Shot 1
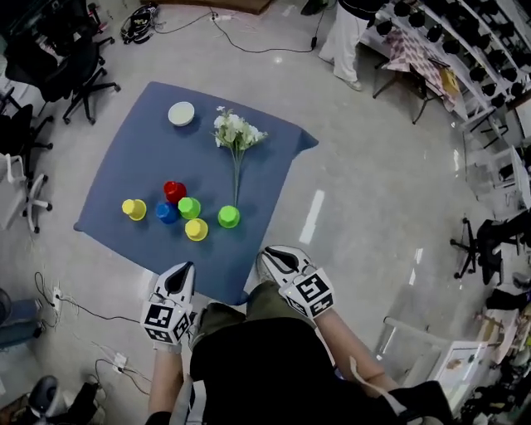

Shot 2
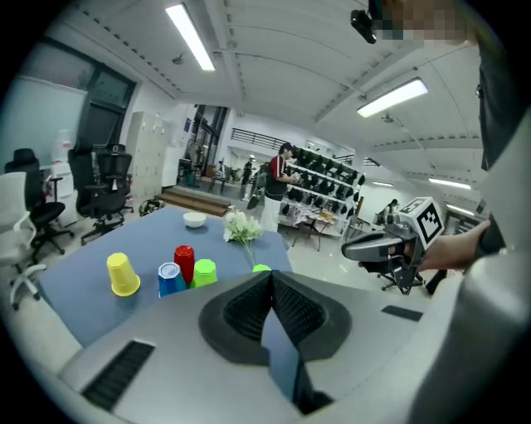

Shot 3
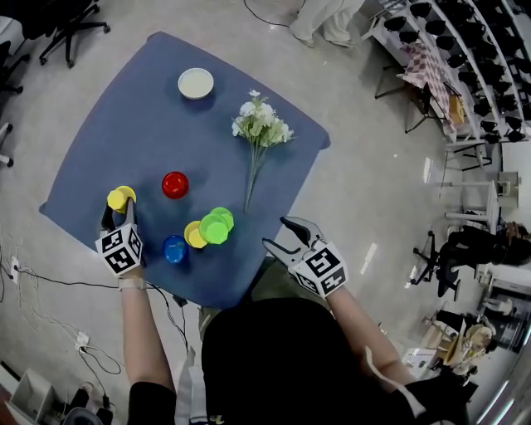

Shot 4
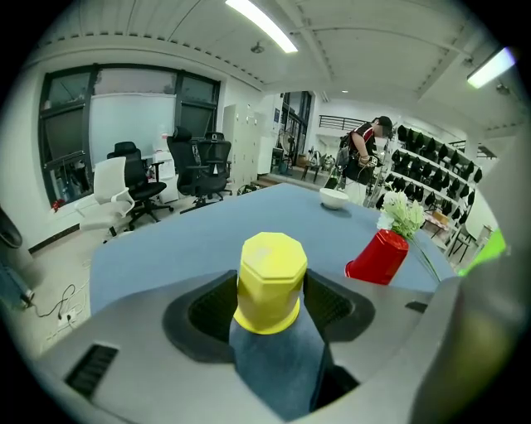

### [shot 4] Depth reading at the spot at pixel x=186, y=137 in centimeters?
125 cm.

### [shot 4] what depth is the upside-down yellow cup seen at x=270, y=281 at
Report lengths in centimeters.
8 cm, roughly.

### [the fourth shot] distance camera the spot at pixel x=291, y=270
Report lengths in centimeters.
It's 9 cm away.

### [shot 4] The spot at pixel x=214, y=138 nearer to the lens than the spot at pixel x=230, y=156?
yep

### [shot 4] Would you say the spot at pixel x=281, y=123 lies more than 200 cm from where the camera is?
yep

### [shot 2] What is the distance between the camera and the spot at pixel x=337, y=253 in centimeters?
Looks like 244 cm.

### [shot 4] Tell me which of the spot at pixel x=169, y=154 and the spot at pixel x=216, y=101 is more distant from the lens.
The spot at pixel x=216, y=101, I'd say.

